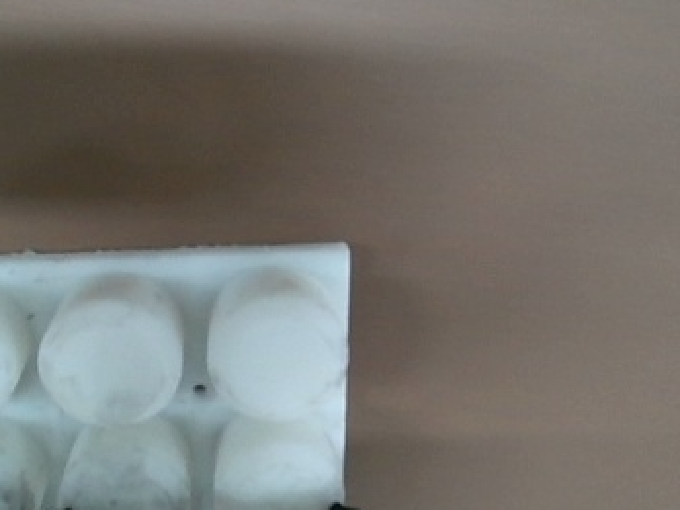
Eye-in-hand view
distance from camera to point column 383, row 428 (cm): 17.2
camera depth of point column 432, row 239 (cm): 15.9
point column 280, row 212 depth from viewpoint (cm): 15.3
point column 192, row 219 distance from lens (cm): 15.0
point column 602, row 235 z distance from camera (cm): 16.5
point column 510, row 210 distance to camera (cm): 16.0
camera depth of point column 679, row 231 (cm): 16.7
est. distance point column 602, row 235 to point column 432, row 239 (cm): 3.6
